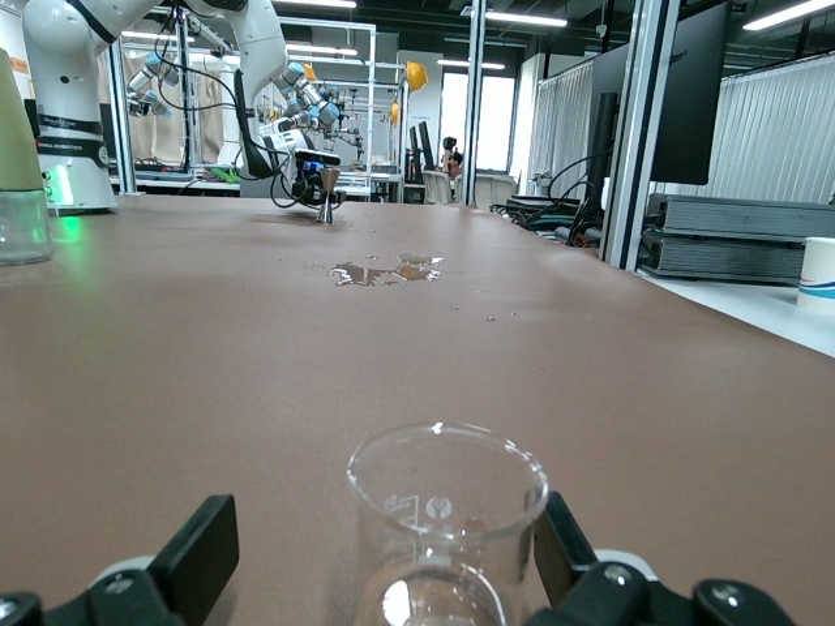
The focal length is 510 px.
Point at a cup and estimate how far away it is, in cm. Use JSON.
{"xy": [816, 296], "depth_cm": 61.2}
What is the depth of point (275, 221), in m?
1.139
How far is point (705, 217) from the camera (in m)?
0.745
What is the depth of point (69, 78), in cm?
97.6
